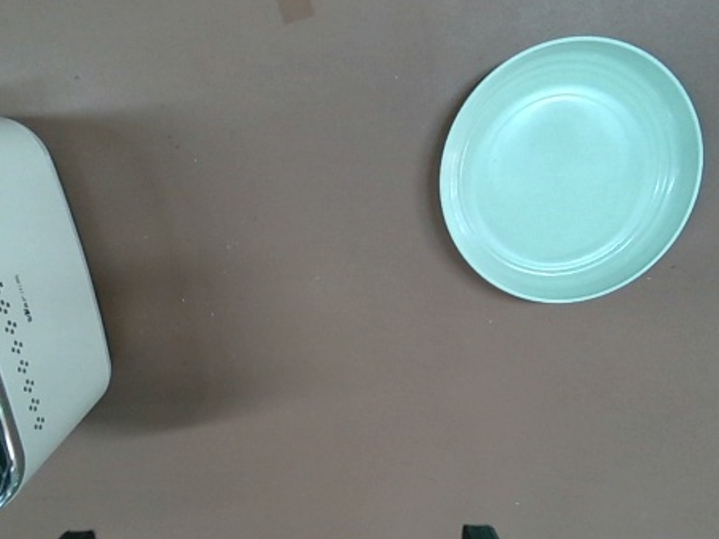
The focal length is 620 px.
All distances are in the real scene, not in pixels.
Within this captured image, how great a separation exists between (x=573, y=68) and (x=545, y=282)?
164 millimetres

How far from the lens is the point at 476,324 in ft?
1.737

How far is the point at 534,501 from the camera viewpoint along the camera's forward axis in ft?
1.869

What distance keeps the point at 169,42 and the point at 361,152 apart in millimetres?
169

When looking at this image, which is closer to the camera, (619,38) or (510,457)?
(619,38)

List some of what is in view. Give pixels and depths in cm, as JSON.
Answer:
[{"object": "toaster", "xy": [18, 287], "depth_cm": 37.8}]

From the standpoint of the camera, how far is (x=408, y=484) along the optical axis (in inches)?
22.09

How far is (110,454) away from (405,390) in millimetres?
276

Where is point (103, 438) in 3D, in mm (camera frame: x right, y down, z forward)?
(-233, 154, 538)

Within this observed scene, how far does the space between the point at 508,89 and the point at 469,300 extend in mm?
169

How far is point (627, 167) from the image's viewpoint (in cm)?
50.0

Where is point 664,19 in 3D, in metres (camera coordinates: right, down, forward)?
(0.227, -0.186, 0.484)

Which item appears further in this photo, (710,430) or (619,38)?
(710,430)

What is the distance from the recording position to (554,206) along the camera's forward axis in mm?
504

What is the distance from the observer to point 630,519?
578mm

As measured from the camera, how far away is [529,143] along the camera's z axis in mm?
493

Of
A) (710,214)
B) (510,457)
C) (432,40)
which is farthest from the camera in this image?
(510,457)

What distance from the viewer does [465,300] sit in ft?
1.720
